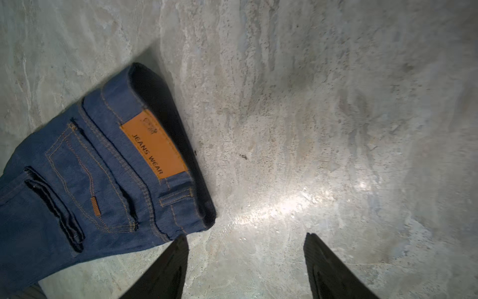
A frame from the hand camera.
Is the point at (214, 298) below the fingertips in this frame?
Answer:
Yes.
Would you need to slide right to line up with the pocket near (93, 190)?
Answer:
No.
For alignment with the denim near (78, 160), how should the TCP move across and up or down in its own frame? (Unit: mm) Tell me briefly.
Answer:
Move the gripper 236 millimeters left and 34 millimeters down.
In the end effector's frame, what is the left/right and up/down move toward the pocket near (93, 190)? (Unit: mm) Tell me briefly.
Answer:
Shift 222 millimeters left and 75 millimeters down.
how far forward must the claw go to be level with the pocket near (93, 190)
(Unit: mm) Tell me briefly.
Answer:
That'd be 132 millimeters.
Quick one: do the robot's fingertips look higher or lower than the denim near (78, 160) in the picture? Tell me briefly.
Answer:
In the picture, the robot's fingertips appear lower than the denim near (78, 160).
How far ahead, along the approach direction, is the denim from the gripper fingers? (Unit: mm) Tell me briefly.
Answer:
143 millimeters forward.
